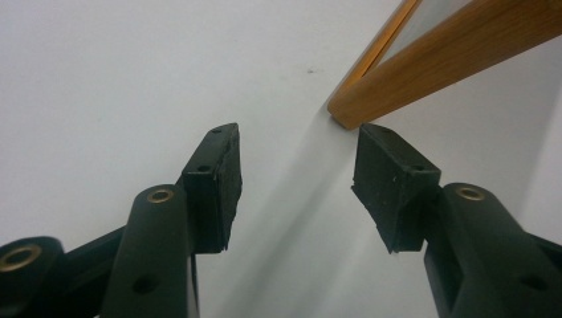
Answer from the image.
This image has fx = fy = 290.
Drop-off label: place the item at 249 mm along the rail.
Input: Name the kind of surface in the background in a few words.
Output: A plain white surface
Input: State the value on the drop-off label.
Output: 249 mm
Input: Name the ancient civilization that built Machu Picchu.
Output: The Inca
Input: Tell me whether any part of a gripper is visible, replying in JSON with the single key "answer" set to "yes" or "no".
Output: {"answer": "yes"}
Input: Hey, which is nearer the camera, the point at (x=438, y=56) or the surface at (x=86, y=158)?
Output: The point at (x=438, y=56).
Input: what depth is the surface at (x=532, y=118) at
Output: 18.4 centimeters.
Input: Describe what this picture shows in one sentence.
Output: Two dark gripper fingers reach over a plain white surface, with part of a brown wooden object at the upper right.
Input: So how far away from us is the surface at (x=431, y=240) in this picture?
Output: 7.5 centimeters.
